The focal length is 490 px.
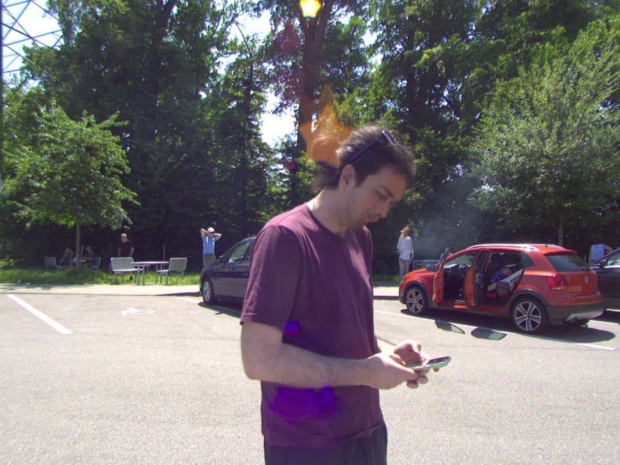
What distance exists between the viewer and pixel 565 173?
17.1 meters

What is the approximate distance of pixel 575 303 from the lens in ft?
26.4

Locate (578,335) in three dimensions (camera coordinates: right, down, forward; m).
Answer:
(4.35, 1.61, 8.21)

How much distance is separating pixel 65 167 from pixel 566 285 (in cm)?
1603

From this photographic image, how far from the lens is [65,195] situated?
56.0 feet

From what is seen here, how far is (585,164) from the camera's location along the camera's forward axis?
16.6 metres

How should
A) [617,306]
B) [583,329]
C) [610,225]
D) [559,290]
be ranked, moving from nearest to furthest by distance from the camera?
[559,290], [583,329], [617,306], [610,225]

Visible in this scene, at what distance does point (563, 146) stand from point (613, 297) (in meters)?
7.56

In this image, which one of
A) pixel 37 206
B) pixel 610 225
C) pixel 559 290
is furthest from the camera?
pixel 610 225

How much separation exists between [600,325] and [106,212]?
1607 centimetres

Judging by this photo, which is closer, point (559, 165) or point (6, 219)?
point (559, 165)

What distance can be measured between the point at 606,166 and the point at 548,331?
31.7 feet

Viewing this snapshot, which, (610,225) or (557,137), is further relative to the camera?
(610,225)

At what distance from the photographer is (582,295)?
322 inches

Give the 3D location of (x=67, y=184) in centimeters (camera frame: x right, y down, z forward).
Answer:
(-893, -168, 1776)

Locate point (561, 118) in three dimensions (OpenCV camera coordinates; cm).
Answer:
(858, -376, 1737)

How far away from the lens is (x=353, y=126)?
4.50ft

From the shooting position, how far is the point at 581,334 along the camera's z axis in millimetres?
8251

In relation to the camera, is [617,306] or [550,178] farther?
[550,178]

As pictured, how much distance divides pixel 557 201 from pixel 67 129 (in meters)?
18.4

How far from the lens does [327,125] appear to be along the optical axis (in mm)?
1433

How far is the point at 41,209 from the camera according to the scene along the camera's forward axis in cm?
1738

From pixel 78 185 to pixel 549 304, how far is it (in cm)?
1575
